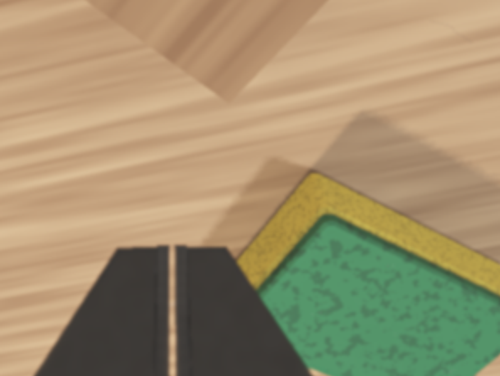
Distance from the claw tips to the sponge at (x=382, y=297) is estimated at 13.2 cm.
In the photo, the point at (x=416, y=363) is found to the right of the gripper.
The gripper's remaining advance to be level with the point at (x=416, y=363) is 7.9 cm.
